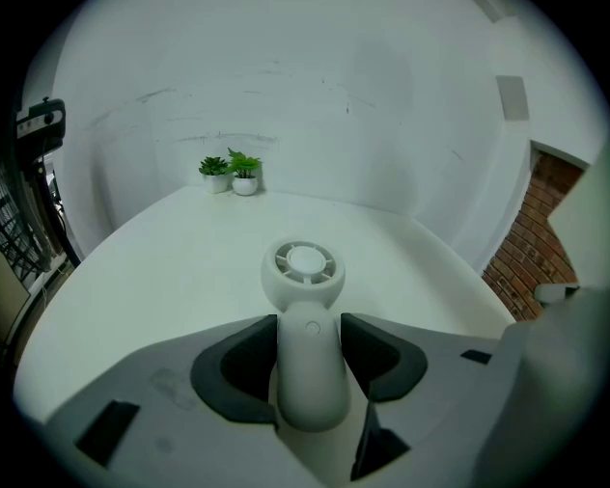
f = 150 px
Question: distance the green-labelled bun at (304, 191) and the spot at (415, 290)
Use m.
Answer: The camera can't see the green-labelled bun from here.

Question: Give the 3D distance separating the spot at (419, 131) and the spot at (321, 325). Use m.
Answer: Roughly 0.552 m.

Question: Compute the depth of the spot at (341, 145) in camera coordinates. Use m.
Answer: It's roughly 0.326 m from the lens.

Question: Does the camera see the fan from a shorter distance than the spot at (238, 145)?
Answer: yep

